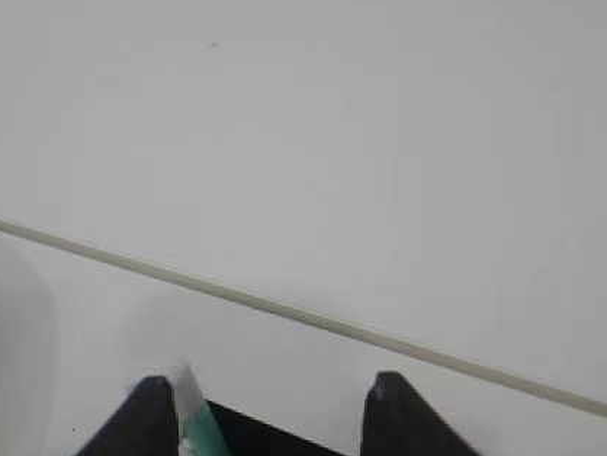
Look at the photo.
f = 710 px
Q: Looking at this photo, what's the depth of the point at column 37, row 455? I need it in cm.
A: 25.6cm
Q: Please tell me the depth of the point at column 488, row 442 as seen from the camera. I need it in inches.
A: 10.1in
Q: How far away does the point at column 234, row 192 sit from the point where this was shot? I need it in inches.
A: 13.6in
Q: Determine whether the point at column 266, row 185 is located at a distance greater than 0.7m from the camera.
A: no
